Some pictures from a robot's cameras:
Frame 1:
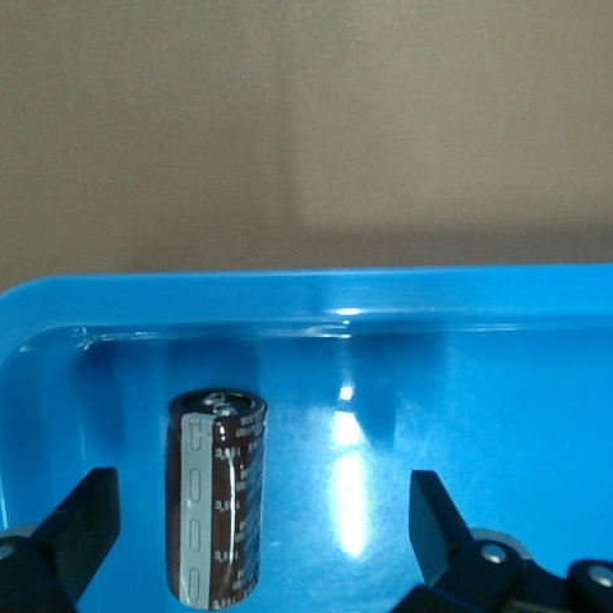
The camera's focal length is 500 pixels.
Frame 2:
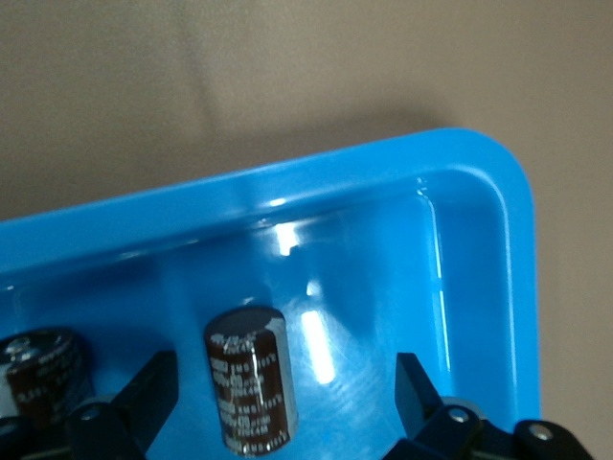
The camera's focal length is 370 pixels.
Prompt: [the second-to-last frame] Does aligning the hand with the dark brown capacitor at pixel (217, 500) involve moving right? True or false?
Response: False.

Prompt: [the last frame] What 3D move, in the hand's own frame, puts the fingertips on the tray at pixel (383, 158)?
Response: Right by 0.034 metres / up by 0.090 metres / back by 0.040 metres.

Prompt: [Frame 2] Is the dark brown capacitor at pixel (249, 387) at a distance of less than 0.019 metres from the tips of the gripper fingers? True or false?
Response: False.

